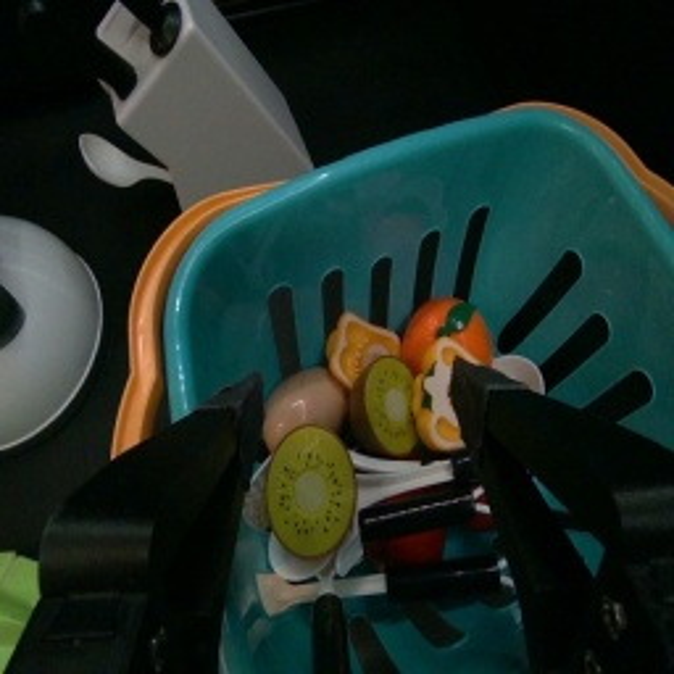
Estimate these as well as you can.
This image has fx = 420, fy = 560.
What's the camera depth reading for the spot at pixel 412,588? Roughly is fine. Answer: 22 centimetres
